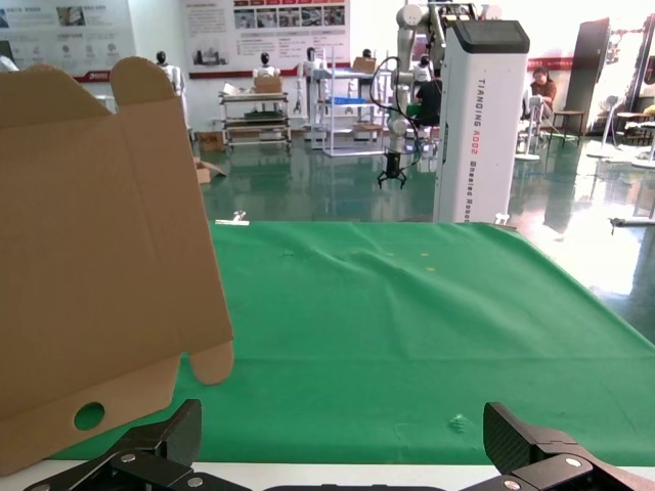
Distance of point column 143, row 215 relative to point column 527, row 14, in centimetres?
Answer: 588.2 centimetres.
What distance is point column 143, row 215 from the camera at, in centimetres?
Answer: 30.8 centimetres.
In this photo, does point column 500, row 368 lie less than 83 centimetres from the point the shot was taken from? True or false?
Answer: True.
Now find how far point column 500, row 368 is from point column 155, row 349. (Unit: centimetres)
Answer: 34.8 centimetres.
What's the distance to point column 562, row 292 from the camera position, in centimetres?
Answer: 60.1 centimetres.
